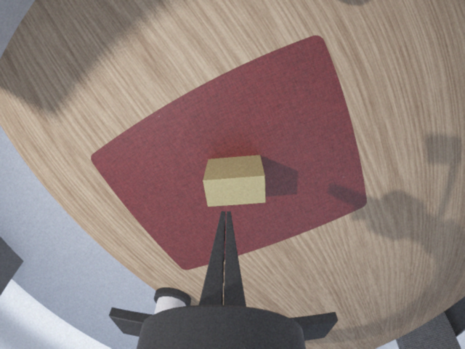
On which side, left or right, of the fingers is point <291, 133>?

right

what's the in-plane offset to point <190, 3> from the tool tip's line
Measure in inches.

left 1.7 and up 7.4

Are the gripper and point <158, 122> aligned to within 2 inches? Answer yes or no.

No.

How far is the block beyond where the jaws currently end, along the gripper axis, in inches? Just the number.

3.5

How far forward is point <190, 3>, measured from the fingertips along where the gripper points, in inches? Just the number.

5.7

